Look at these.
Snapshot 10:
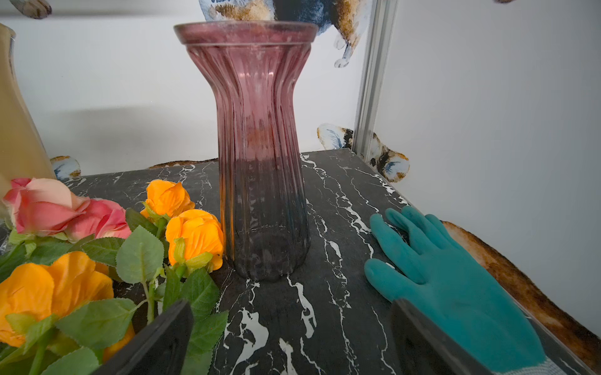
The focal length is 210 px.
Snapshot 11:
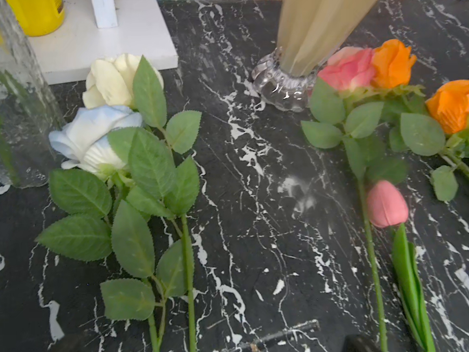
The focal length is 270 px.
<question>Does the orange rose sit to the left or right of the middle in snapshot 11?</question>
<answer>Right.</answer>
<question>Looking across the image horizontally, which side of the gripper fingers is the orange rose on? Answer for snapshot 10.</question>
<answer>Left.</answer>
